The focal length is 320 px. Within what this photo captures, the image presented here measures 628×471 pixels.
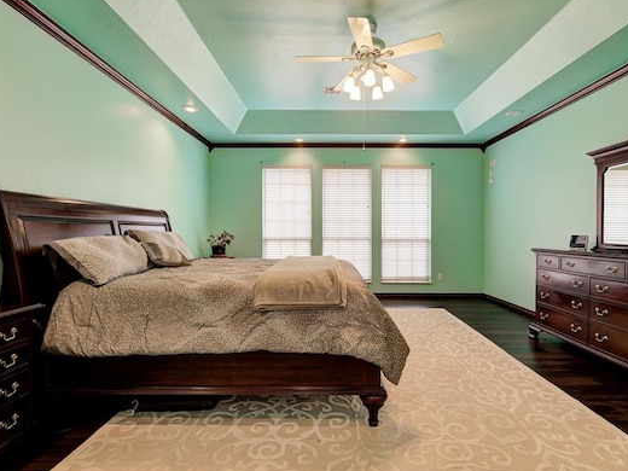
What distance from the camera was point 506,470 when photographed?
62.7 inches

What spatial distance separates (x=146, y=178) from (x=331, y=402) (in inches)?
121

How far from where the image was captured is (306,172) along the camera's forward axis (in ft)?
18.7

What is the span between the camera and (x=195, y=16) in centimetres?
279

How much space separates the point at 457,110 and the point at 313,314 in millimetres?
4324

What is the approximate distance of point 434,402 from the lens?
2.22 m

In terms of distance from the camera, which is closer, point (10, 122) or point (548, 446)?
point (548, 446)

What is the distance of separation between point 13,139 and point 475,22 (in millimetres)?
3669

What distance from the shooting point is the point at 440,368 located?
2.75 metres

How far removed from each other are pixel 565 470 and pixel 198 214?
5.03 meters

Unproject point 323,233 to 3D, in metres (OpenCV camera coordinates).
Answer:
(0.17, -0.03, 5.71)

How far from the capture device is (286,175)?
18.8 ft

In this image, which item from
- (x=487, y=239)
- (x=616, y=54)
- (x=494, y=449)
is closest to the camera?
(x=494, y=449)

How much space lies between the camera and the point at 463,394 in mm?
2322

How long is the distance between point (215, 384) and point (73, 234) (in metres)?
1.59

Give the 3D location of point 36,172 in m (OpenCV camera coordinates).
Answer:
(-1.97, -0.45, 2.36)

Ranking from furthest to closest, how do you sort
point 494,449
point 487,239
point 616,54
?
1. point 487,239
2. point 616,54
3. point 494,449

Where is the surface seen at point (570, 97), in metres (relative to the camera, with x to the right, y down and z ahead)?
(2.92, -1.58, 3.59)

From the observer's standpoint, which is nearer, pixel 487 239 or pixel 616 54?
pixel 616 54

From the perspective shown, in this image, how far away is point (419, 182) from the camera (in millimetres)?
5660

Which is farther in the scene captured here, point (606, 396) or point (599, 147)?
point (599, 147)

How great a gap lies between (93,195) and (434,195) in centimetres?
491

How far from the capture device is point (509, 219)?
16.1ft
